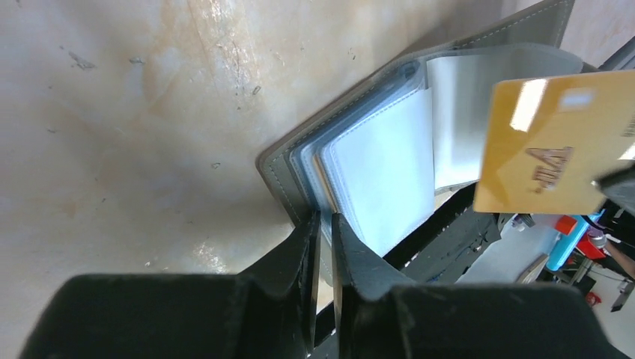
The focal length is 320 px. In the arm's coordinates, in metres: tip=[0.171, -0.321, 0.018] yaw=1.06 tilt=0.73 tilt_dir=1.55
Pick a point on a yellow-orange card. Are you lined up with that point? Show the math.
Yellow-orange card: at (561, 134)
Where the gripper would land if it went straight down: (313, 214)
Error right in the image ~ 0.071 m
Error up in the image ~ 0.045 m
Image right, in the arm's axes = (cos(yaw), sin(yaw)) = (cos(1.06), sin(1.06)) = (0.489, 0.872)
Image up, in the arm's axes = (-sin(yaw), cos(yaw)) = (-0.872, 0.489)
Move = error right * image right + error up * image up = 0.071 * (0.489, 0.872) + 0.045 * (-0.872, 0.489) = (-0.005, 0.084) m
Goal = tip + move = (0.171, -0.321) + (-0.005, 0.084) = (0.166, -0.237) m
Length of the move = sqrt((-0.005)**2 + 0.084**2) = 0.084 m
Lined up (within 0.02 m)? 0.084 >= 0.02, so no
